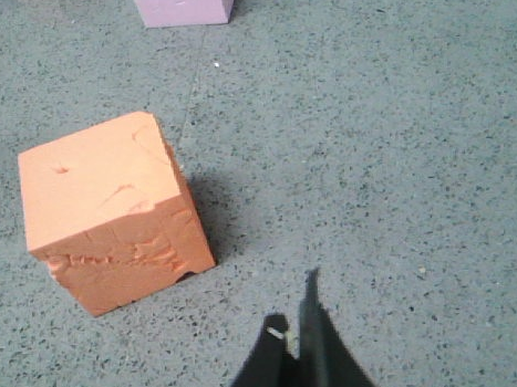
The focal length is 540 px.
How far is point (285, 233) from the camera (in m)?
0.28
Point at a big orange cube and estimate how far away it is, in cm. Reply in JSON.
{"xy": [115, 229], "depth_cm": 22.4}
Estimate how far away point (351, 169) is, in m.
0.30
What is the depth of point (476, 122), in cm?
30.4
